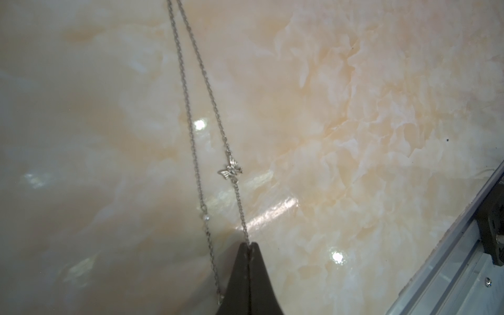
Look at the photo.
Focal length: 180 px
required lateral move for the tiny silver butterfly @ (230, 170): Left.
the tiny silver butterfly @ (230, 170) ahead of fingertips along the gripper's axis: 1 inch.
Image vertical correction to aim the jaws at the tiny silver butterfly @ (230, 170): Up.
